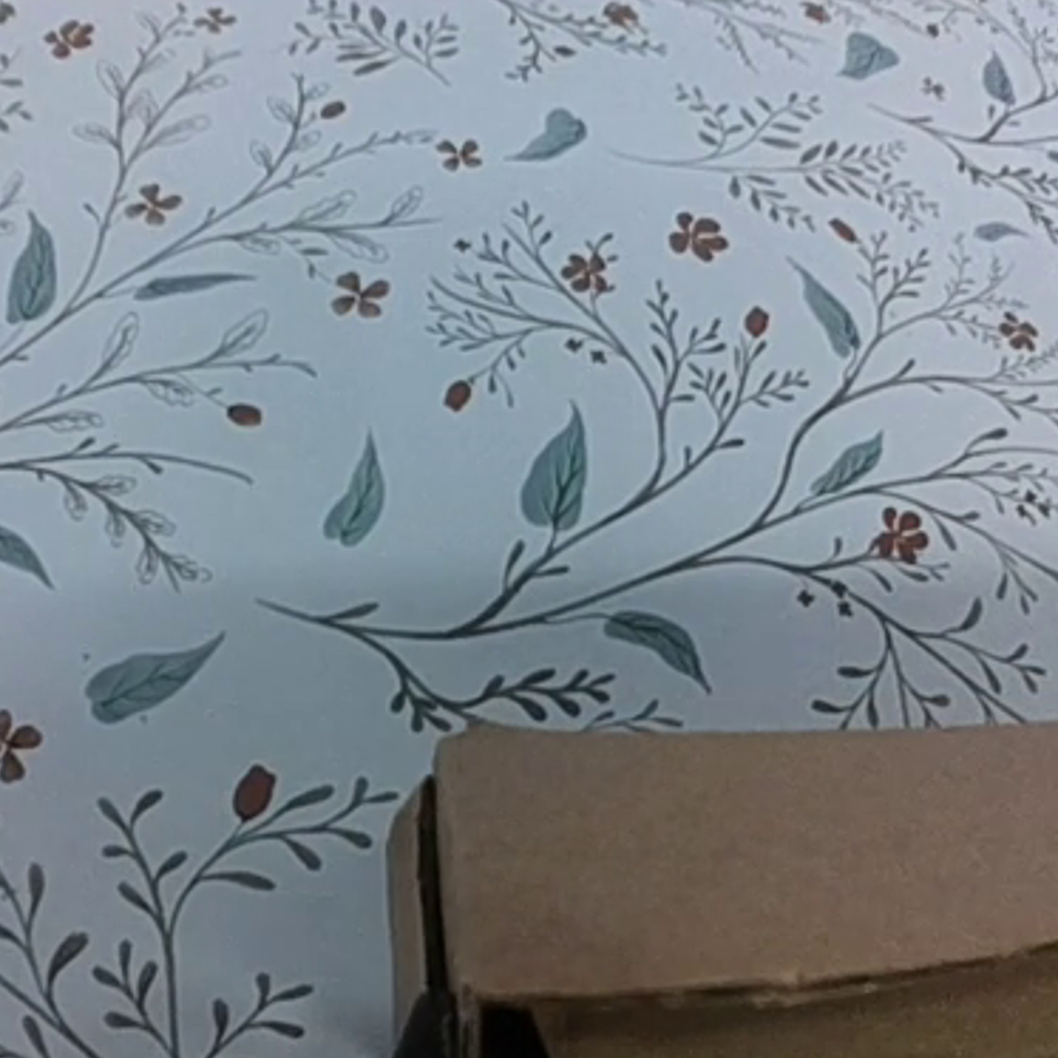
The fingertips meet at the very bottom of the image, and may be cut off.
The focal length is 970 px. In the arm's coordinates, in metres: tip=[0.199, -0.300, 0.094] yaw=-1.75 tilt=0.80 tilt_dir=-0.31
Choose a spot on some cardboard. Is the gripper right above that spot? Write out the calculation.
Cardboard: at (821, 968)
Where the gripper would land: (470, 1036)
Error right in the picture: about 0.023 m
Error up in the picture: about 0.008 m
Picture right, in the arm's axes = (cos(yaw), sin(yaw)) = (cos(-1.75), sin(-1.75)) = (-0.178, -0.984)
Picture up, in the arm's axes = (-sin(yaw), cos(yaw)) = (0.984, -0.178)
Move = error right * picture right + error up * picture up = 0.023 * (-0.178, -0.984) + 0.008 * (0.984, -0.178) = (0.004, -0.024) m
Target = tip + move = (0.199, -0.300) + (0.004, -0.024) = (0.203, -0.324) m
Length of the move = sqrt(0.004^2 + (-0.024)^2) = 0.024 m
Lined up (within 0.02 m)? 0.024 >= 0.02, so no
